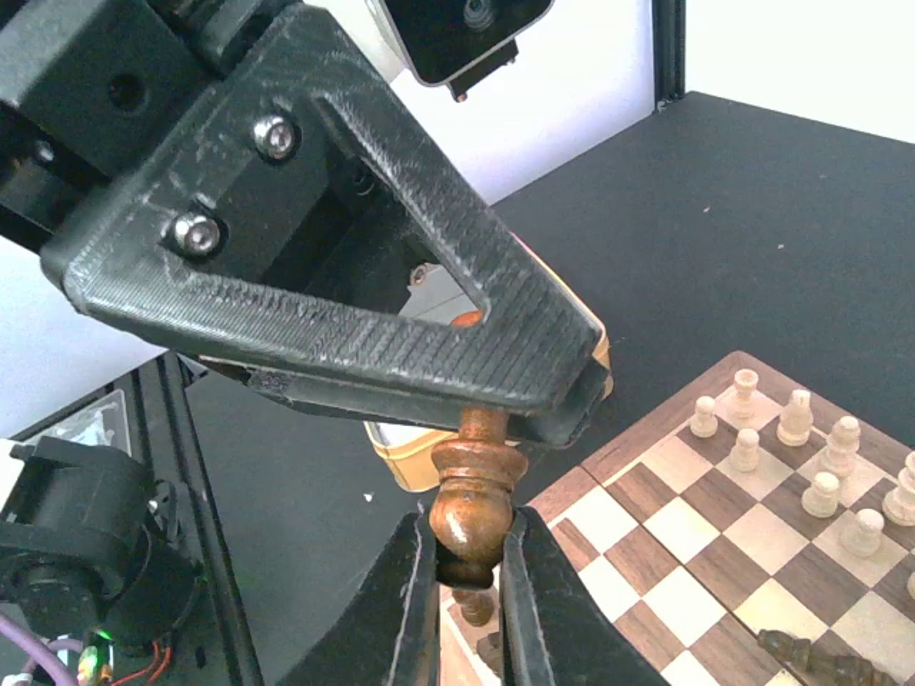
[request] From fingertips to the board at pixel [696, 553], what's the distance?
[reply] It measures 256 millimetres.
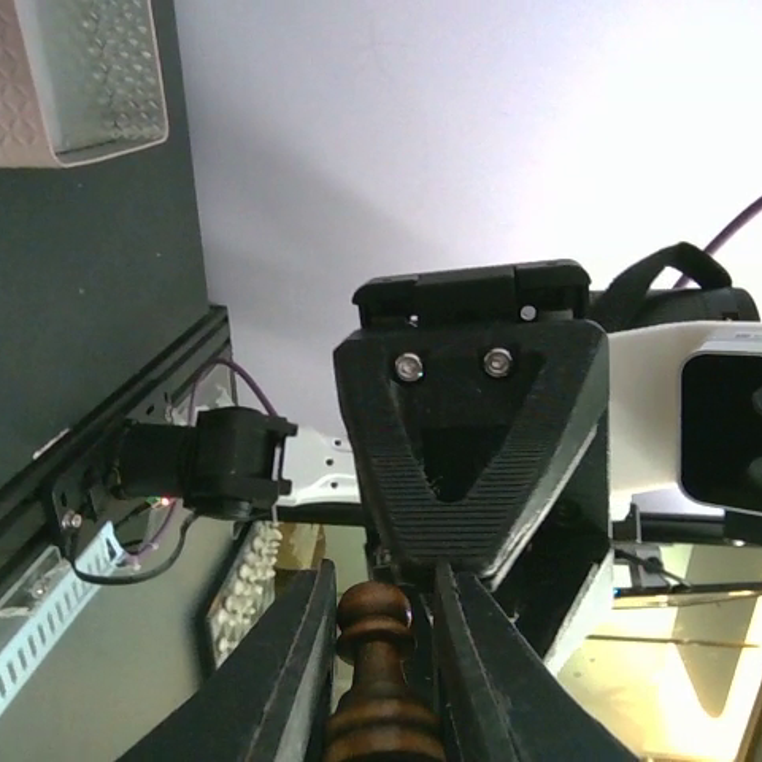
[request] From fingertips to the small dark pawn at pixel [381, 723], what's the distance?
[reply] It measures 21 millimetres.
